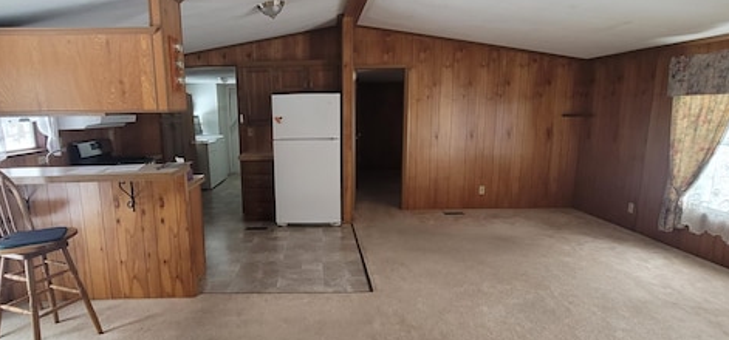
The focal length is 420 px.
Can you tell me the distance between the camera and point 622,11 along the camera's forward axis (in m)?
3.29

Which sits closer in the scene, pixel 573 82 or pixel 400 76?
pixel 573 82

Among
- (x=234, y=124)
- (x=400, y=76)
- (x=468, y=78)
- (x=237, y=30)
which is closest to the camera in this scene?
(x=237, y=30)

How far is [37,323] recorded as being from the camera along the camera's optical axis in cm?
191

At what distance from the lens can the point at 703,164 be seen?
3.83 m

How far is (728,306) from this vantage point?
9.65 ft

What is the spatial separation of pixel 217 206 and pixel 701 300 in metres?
4.88

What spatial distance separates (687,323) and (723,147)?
1728 millimetres

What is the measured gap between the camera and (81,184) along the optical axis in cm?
254

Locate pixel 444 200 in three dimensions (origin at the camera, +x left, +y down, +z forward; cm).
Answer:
(-99, 39, 552)

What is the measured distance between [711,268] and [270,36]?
4589 mm

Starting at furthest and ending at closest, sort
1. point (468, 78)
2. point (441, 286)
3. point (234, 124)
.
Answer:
point (234, 124) > point (468, 78) > point (441, 286)

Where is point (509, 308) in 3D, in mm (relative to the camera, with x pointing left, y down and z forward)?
(-909, 887, 2801)

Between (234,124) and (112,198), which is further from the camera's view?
(234,124)

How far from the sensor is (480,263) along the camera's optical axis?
11.7 ft

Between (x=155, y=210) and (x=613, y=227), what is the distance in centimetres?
451

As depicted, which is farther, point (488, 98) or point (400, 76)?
point (400, 76)

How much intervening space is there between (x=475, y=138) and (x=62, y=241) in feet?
14.9

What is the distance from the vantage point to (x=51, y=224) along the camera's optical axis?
2.56 metres

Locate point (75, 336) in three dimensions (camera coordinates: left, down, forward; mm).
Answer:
(1659, 953, 2208)

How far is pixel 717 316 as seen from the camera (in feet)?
9.21

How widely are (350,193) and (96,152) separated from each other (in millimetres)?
2713

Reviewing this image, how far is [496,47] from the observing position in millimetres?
5264
